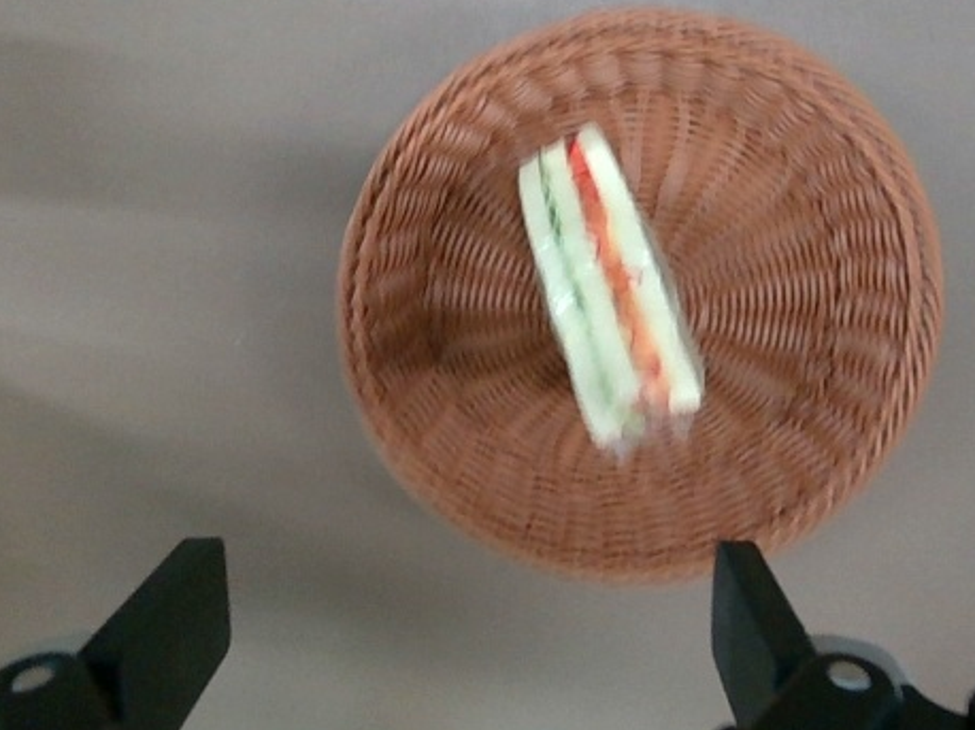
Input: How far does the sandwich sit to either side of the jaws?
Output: From here, 1.7in right.
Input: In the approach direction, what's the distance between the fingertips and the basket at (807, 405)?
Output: Something like 10.9in.
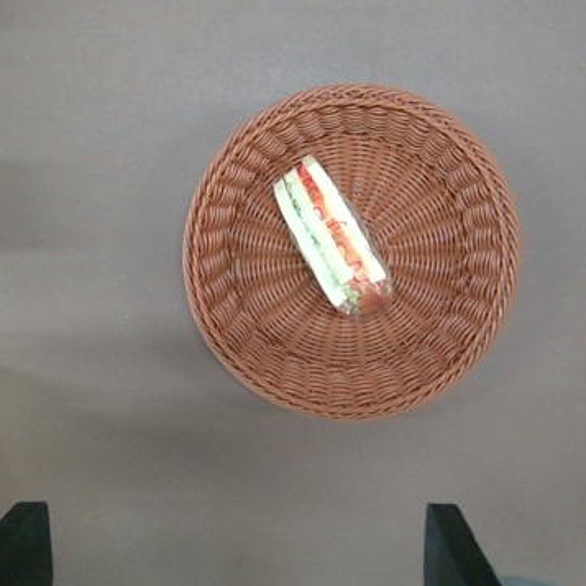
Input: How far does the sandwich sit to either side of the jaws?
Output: From here, 1.9in right.
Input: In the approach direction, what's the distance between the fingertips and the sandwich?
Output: Something like 14.1in.
